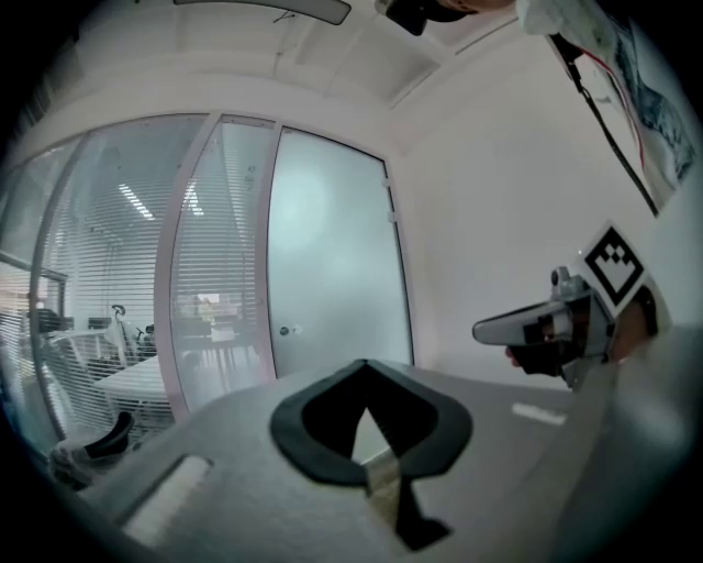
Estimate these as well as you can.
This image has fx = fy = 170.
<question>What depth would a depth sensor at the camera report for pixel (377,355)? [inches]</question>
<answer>34.4 in.</answer>
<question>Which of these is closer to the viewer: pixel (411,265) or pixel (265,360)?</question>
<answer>Pixel (265,360).</answer>
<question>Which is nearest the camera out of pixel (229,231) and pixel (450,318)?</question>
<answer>Pixel (229,231).</answer>
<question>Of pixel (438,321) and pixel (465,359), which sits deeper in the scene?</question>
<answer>Pixel (438,321).</answer>
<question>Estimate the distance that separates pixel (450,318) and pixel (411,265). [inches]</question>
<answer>18.0 in.</answer>
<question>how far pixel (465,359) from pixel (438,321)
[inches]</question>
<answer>12.4 in.</answer>
